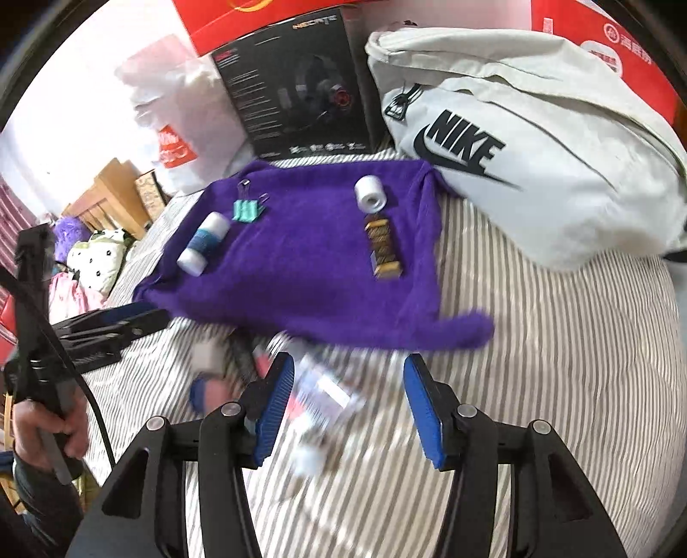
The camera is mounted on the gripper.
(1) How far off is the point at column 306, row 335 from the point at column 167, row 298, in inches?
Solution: Roughly 7.0 inches
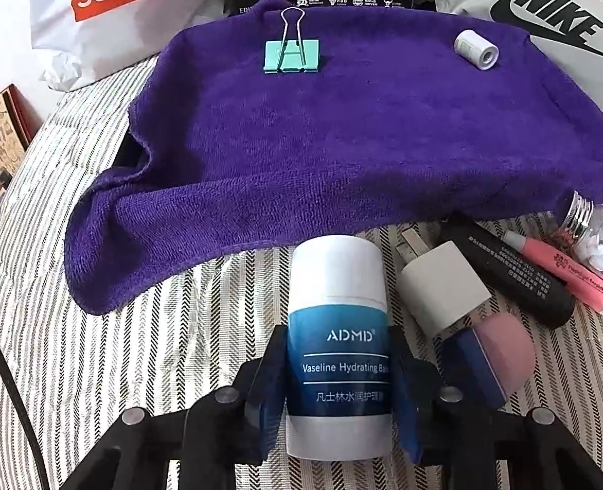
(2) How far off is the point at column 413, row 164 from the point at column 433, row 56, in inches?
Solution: Roughly 7.3 inches
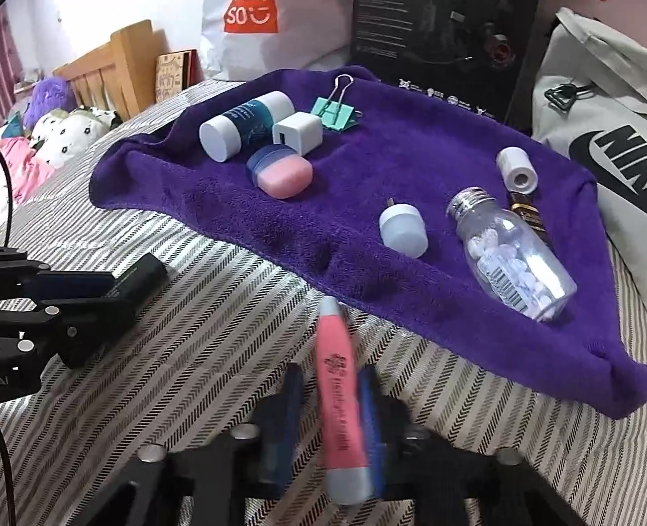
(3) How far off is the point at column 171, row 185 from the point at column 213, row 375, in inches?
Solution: Roughly 4.7 inches
